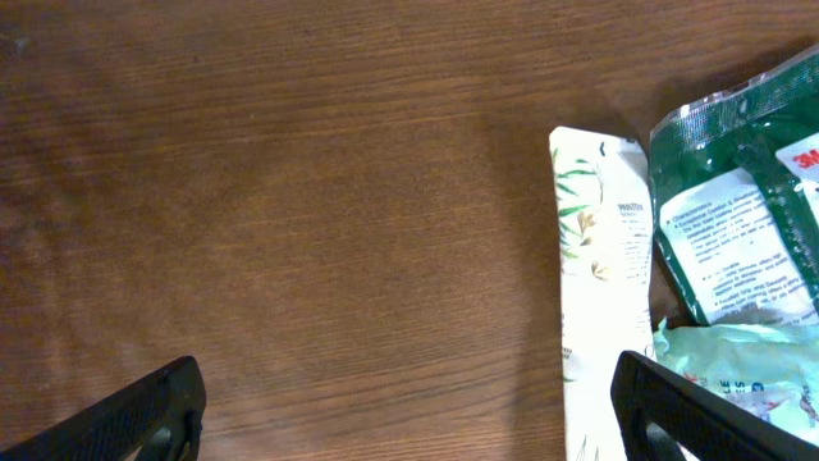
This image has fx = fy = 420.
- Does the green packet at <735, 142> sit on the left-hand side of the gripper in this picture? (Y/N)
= N
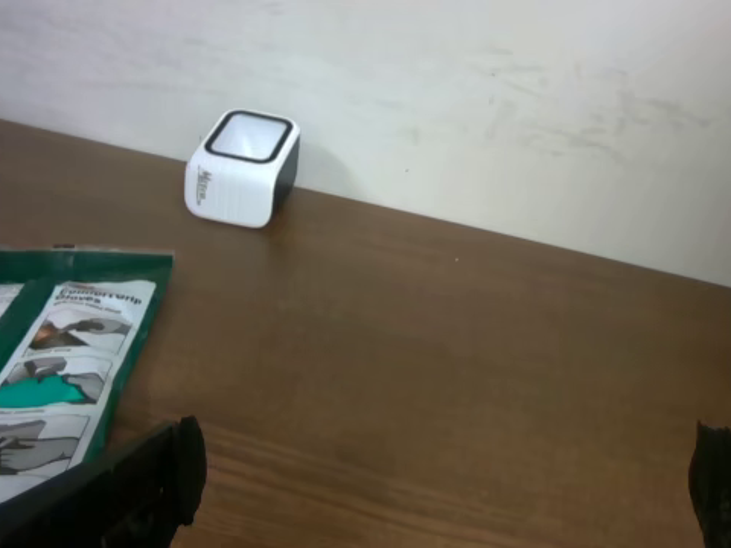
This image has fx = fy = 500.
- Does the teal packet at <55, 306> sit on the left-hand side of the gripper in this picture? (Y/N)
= Y
